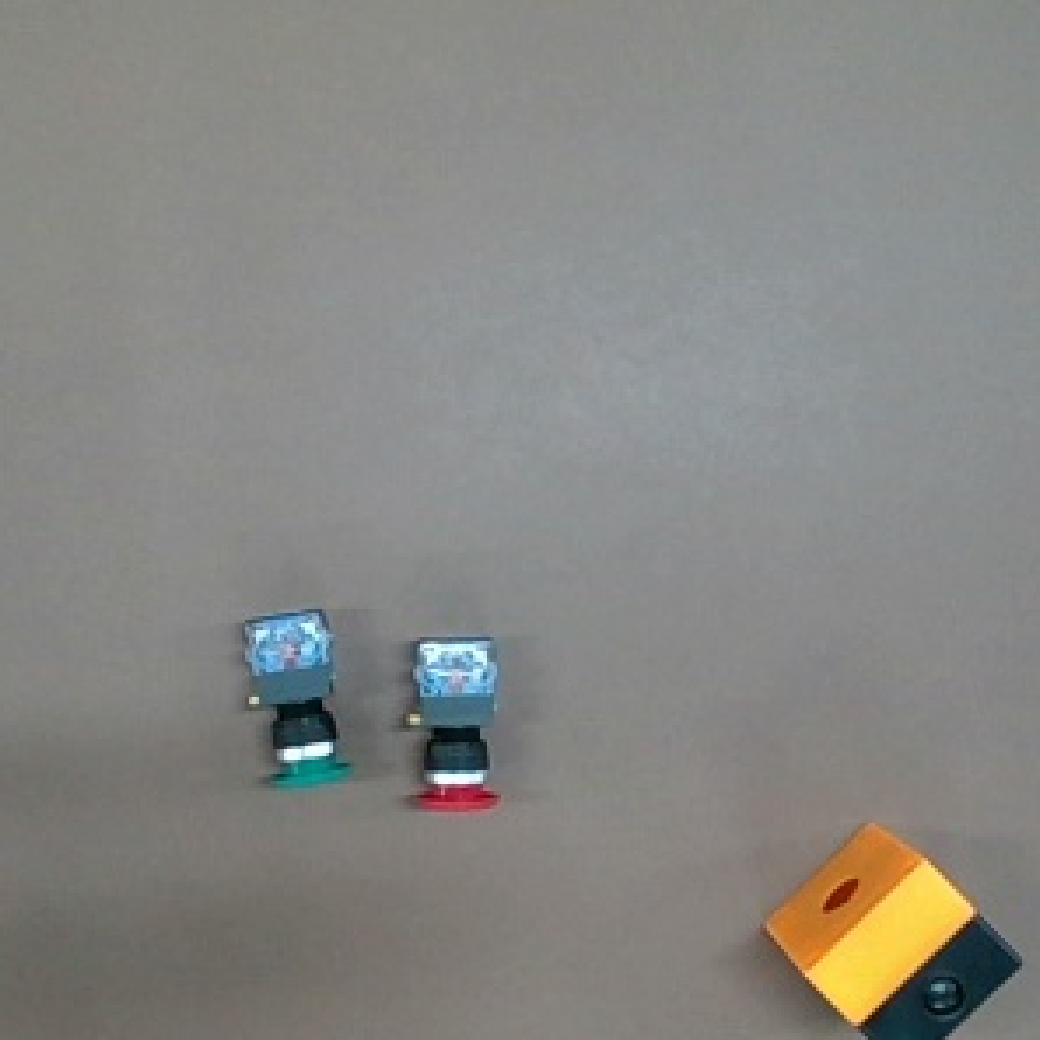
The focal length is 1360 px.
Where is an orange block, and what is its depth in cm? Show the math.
Location: (873, 915)
Edges: (808, 980), (927, 861)
Apparent span = sqrt((927 - 808)**2 + (980 - 861)**2) = 168 px
Physical span ~ 7.1 cm
Depth = focal length * physical span / apparent span = 1360 * 7.1 / 168 = 57.5 cm
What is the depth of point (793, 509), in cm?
62.5
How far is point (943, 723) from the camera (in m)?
0.638
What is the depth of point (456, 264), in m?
0.608
